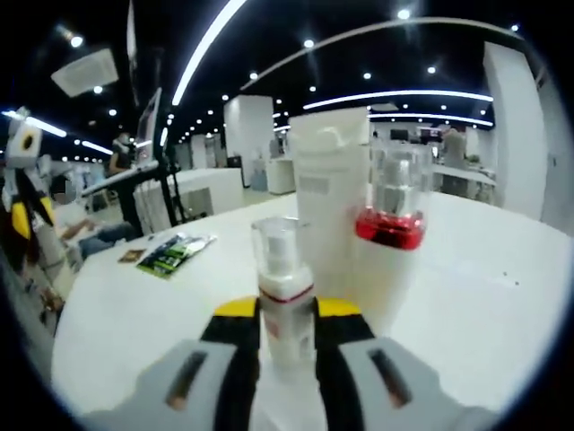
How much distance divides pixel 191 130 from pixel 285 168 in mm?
3656

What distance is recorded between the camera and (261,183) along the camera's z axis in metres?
4.171

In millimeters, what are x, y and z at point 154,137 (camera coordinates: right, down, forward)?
(-402, -231, 431)

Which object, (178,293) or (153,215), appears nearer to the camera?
(178,293)

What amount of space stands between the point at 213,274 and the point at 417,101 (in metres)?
6.141

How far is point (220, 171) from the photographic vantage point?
72.33 inches

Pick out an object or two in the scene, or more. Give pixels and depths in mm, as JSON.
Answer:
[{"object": "standing tube", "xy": [329, 193], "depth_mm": 110}, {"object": "small pump bottle", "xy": [284, 296], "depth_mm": 94}]

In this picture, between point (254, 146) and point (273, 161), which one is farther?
point (254, 146)

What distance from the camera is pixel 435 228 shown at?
327 millimetres

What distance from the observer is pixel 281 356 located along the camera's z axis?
0.111 meters

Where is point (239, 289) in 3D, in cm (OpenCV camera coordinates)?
(-6.1, 9.8, 22.4)

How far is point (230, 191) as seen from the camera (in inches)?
76.85

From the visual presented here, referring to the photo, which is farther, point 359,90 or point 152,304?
point 359,90

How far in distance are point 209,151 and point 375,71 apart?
496.1cm

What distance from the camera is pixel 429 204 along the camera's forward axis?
1.597ft

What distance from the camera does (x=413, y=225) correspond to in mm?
74

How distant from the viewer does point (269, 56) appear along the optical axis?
253.2 centimetres

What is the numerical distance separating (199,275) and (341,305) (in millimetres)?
233
